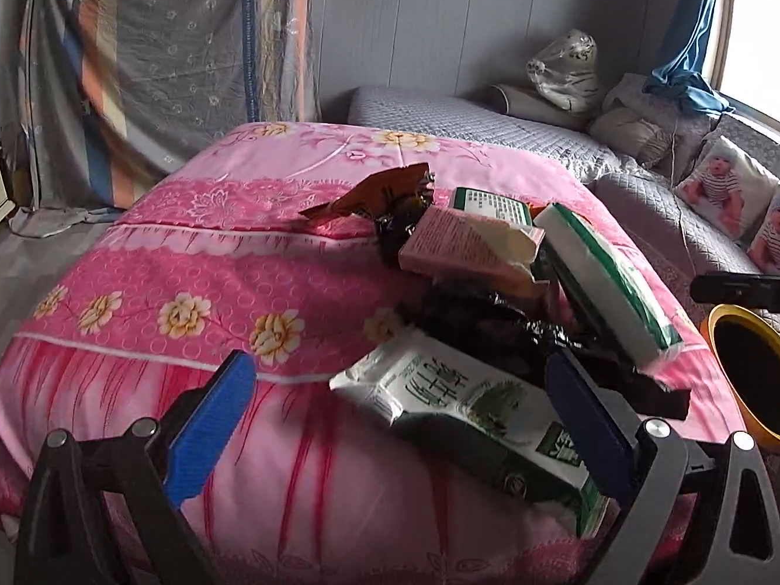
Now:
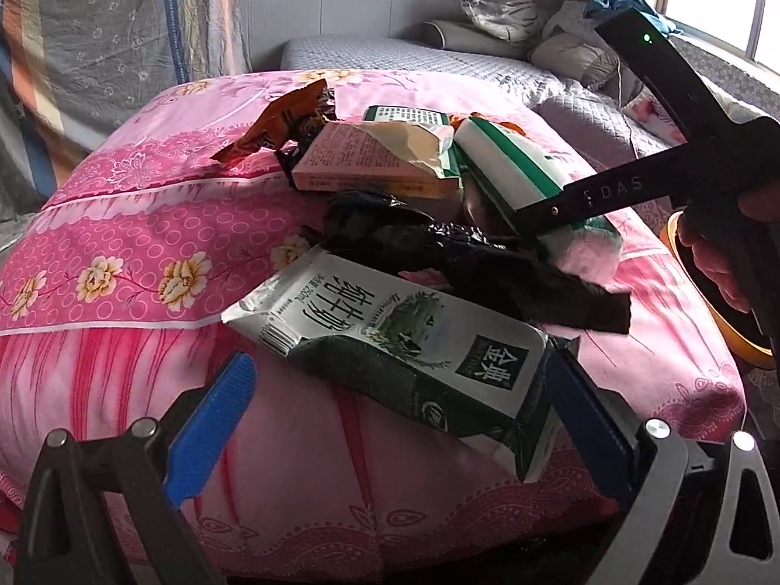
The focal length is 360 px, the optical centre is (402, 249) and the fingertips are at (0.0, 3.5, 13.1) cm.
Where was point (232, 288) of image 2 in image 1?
[328, 352]
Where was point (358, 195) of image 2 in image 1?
[467, 291]
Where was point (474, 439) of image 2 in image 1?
[545, 504]
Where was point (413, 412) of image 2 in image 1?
[494, 481]
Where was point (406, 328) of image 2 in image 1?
[495, 410]
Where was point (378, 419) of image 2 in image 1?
[462, 484]
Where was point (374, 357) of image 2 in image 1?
[471, 435]
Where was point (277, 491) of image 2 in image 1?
[364, 538]
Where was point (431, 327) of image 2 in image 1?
[515, 411]
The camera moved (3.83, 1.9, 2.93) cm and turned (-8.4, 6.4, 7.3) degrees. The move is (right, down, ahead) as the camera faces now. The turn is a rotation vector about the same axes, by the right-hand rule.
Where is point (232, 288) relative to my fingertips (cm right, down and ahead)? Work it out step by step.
In image 1: (328, 352)
Lens distortion: too large to triangulate
Depth by eye ≈ 21.6 cm
Right of the camera ≈ -11.1 cm
Down from the camera ≈ 2.6 cm
From the fingertips = (right, down, depth) - fingertips = (-11.1, 2.6, 21.6) - (0.0, 3.5, 13.1) = (-11.1, -0.9, 8.5) cm
Between the fingers? no
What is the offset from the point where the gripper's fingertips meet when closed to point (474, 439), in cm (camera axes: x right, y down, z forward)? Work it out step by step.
In image 1: (545, 504)
Lens distortion: too large to triangulate
Depth by eye ≈ 12.3 cm
Right of the camera ≈ 2.8 cm
Down from the camera ≈ 7.3 cm
From the fingertips = (right, down, depth) - fingertips = (2.8, 7.3, 12.3) - (0.0, 3.5, 13.1) = (2.8, 3.8, -0.8) cm
Between the fingers? no
